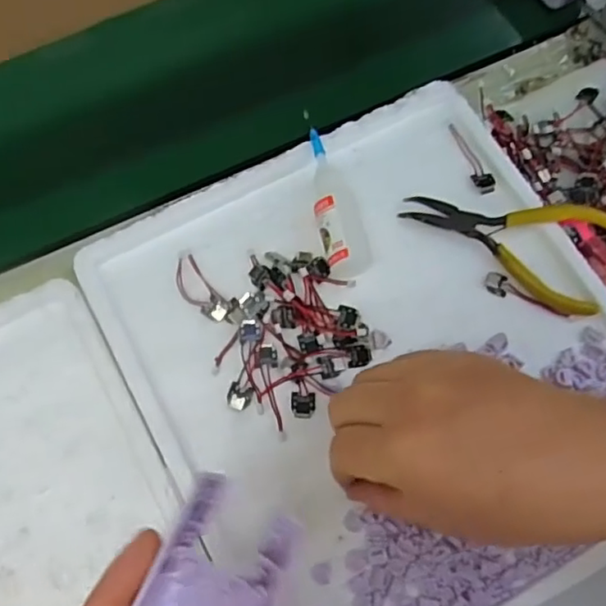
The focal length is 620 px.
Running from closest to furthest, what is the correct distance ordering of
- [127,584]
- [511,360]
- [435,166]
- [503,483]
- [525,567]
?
[127,584] < [503,483] < [525,567] < [511,360] < [435,166]

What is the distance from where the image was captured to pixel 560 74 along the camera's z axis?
0.431m

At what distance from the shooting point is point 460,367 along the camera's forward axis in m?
0.254

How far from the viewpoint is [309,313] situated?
13.23 inches

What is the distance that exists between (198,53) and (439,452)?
12.35 inches

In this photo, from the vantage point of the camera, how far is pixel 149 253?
1.141ft

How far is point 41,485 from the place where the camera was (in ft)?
1.009

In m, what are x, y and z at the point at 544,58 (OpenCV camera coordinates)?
(0.162, -0.164, 0.434)

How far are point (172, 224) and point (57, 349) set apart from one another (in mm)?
94

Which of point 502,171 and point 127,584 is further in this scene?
point 502,171

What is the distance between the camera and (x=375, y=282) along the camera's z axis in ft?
1.143

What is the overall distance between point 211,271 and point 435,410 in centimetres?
15.8

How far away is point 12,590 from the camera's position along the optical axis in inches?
11.52

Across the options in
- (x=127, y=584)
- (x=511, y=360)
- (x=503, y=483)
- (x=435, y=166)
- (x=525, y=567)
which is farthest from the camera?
(x=435, y=166)

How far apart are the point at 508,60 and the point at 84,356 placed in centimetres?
33.8

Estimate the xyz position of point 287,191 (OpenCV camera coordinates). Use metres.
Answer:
(-0.010, -0.064, 0.363)

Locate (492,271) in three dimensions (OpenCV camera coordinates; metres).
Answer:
(0.106, -0.018, 0.358)

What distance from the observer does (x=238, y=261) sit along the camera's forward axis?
35.3cm

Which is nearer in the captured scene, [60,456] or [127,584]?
[127,584]

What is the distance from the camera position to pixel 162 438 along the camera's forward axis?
0.314m

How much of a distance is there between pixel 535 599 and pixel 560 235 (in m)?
0.192

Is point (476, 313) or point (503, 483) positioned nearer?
point (503, 483)

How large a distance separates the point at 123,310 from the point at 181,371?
4.7 cm
